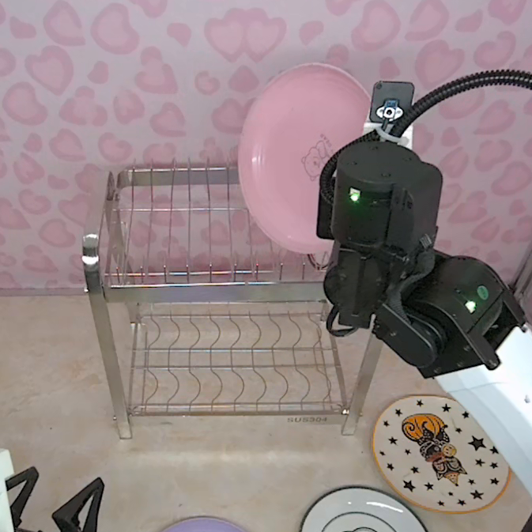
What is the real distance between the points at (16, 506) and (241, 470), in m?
0.416
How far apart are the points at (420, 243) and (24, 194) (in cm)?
85.1
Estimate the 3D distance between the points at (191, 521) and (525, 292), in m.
0.862
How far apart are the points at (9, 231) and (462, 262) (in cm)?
92.2
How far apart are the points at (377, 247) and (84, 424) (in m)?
0.714
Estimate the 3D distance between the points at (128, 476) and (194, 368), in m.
0.219
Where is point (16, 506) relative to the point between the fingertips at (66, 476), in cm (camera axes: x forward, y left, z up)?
0.2, 5.7, -3.4
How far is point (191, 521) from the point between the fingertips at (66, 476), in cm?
30.5
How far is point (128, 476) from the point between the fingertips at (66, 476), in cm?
33.0
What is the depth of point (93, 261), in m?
0.721
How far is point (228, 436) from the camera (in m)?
1.009
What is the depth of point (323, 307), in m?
1.134
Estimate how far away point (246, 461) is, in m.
0.982
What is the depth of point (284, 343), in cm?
109.2
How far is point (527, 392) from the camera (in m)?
0.420
